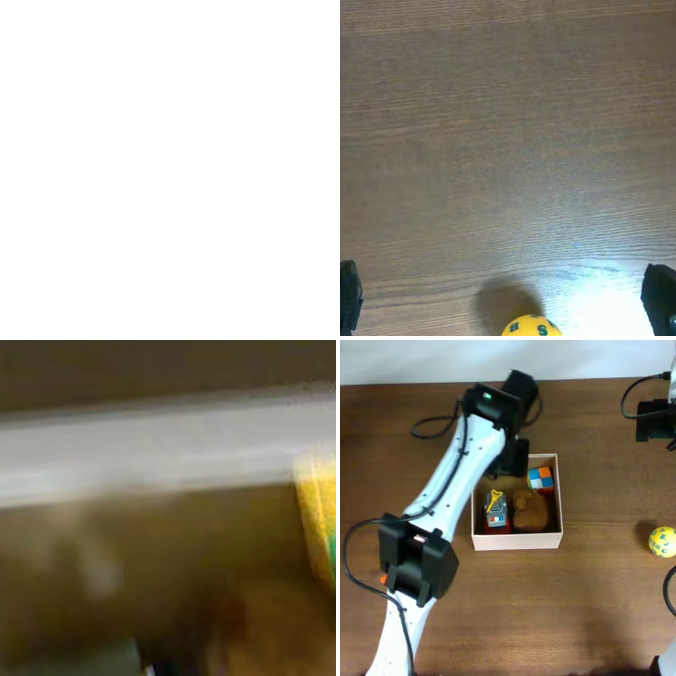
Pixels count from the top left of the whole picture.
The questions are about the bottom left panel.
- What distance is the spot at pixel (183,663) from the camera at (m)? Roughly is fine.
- The camera is 0.23 meters from the spot at pixel (183,663).
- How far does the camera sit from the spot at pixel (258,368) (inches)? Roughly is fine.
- 8 inches.
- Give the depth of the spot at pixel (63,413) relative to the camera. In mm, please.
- The camera is 212 millimeters from the spot at pixel (63,413).
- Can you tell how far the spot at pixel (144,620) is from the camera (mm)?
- About 229 millimeters.
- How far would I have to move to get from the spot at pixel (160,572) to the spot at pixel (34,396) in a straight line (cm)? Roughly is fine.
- Close to 7 centimeters.
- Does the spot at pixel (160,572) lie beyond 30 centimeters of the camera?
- No
